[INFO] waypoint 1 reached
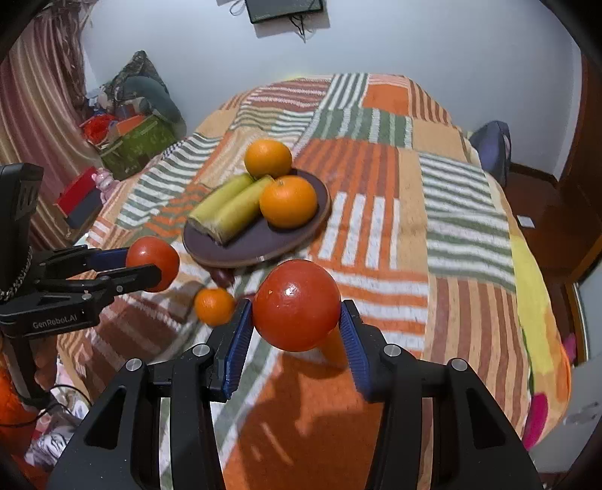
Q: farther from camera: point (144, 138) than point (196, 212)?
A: yes
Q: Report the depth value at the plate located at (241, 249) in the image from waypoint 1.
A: approximately 256mm
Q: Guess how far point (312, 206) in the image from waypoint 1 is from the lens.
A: approximately 247mm
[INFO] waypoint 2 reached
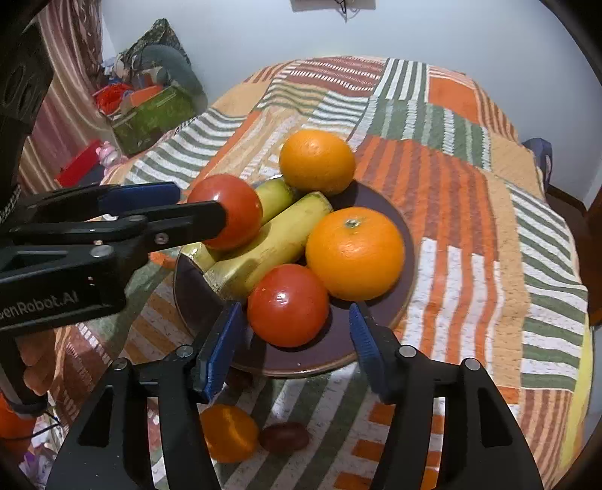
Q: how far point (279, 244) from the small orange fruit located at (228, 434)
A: approximately 122mm
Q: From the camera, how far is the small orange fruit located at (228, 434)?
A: approximately 90mm
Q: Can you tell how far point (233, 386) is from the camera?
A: approximately 129mm
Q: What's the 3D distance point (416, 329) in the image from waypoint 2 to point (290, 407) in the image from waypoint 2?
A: approximately 94mm
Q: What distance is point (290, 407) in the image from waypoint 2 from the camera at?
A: approximately 116mm
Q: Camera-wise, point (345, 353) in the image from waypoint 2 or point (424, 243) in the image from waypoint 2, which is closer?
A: point (345, 353) in the image from waypoint 2
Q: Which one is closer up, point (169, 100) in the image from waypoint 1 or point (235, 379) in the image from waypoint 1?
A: point (235, 379) in the image from waypoint 1
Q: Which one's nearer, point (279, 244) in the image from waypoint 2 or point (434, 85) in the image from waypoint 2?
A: point (279, 244) in the image from waypoint 2
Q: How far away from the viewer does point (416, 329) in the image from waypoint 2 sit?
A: approximately 132mm
